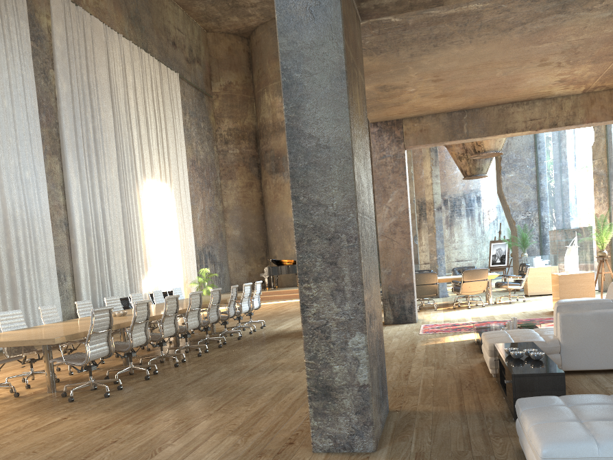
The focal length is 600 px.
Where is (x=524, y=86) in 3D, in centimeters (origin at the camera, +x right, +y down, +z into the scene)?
(350, -227, 1021)

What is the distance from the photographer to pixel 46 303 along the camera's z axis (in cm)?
1379

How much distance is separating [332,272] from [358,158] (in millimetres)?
844

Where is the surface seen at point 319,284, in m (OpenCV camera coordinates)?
(0.09, 0.37, 4.09)

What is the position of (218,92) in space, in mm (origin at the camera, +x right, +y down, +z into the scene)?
(-3846, -5926, 27175)

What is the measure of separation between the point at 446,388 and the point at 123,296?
13.3 metres

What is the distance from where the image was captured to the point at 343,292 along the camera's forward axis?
406cm

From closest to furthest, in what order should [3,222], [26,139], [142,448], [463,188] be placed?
[142,448]
[3,222]
[26,139]
[463,188]

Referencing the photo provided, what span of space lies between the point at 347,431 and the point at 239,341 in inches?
275

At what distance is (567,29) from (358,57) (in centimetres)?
406

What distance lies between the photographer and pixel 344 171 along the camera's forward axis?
4083 millimetres

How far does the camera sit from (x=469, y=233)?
2443 cm

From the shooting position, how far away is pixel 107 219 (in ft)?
55.5

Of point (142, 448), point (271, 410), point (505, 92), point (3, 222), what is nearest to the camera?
point (142, 448)

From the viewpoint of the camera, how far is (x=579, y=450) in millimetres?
2810

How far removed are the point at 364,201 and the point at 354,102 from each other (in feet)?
2.28

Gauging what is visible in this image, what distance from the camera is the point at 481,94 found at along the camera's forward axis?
413 inches

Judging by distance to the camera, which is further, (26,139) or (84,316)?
(26,139)

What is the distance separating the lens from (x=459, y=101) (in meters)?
10.8

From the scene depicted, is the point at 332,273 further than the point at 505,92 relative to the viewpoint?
No

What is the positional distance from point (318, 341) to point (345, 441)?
0.72 m

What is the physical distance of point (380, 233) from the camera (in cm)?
1170
